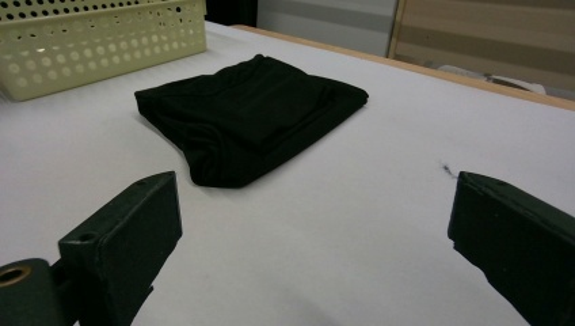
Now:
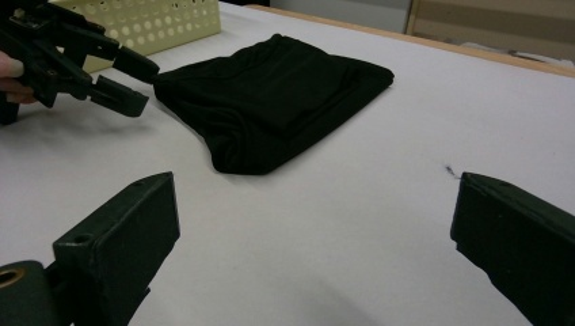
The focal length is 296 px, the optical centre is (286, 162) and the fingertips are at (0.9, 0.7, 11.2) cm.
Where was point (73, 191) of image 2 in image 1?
[51, 202]
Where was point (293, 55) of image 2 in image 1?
[274, 74]
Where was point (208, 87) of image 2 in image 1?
[189, 104]
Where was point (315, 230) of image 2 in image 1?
[286, 240]
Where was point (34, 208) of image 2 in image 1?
[10, 219]
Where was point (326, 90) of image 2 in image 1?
[302, 108]
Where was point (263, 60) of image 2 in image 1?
[245, 79]
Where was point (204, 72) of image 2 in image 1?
[186, 89]
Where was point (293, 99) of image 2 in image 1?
[271, 117]
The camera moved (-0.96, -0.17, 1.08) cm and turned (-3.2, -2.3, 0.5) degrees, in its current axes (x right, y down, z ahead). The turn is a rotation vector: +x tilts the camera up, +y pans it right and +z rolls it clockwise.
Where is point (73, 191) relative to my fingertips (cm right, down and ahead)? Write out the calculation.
In image 1: (51, 202)
Lens distortion: small
With the camera's turn undone = (51, 202) rotated by (3.2, 2.3, -0.5) degrees = (71, 186)
Shift in y = 186 - 191 = -5 px, too small to triangulate
Estimated depth ≈ 20.4 cm
Right of the camera ≈ -14.9 cm
Down from the camera ≈ 2.0 cm
From the fingertips = (right, down, depth) - fingertips = (-14.9, 2.0, 20.4) - (0.9, 0.7, 11.2) = (-15.8, 1.3, 9.2) cm
Would the fingertips close on that exact spot? no
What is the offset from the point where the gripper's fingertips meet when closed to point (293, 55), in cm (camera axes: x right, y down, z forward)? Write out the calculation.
In image 1: (274, 74)
Lens distortion: small
With the camera's turn undone = (274, 74) rotated by (3.2, 2.3, -0.5) degrees = (285, 56)
Shift in x = 285 - 293 = -8 px, too small to triangulate
Estimated depth ≈ 33.5 cm
Right of the camera = (x - centre x) × depth / focal length = (293 - 286) × 33.5 / 296 = 0.8 cm
Down from the camera = (y - centre y) × depth / focal length = (55 - 162) × 33.5 / 296 = -12.1 cm
From the fingertips = (right, down, depth) - fingertips = (0.8, -12.1, 33.5) - (0.9, 0.7, 11.2) = (-0.1, -12.8, 22.3) cm
Would the fingertips close on that exact spot? no
